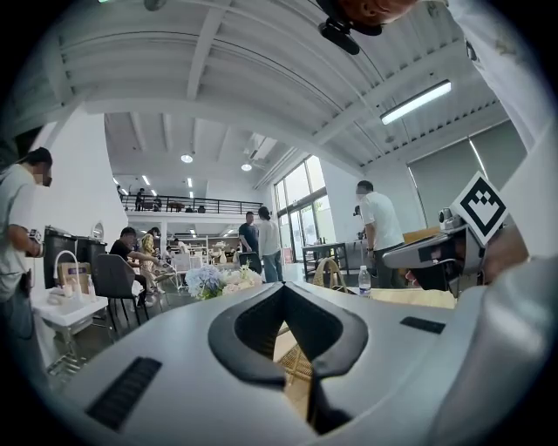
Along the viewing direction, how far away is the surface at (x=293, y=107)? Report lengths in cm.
Somewhere near 144.1 cm.
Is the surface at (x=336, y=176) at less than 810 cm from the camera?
yep
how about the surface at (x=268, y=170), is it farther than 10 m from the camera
nope
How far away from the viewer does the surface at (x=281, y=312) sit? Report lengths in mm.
It's 95 mm away.
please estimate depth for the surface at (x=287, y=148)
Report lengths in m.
Looks like 4.283 m.
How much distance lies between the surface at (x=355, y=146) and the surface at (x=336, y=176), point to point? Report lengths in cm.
It comes to 132.6 cm.
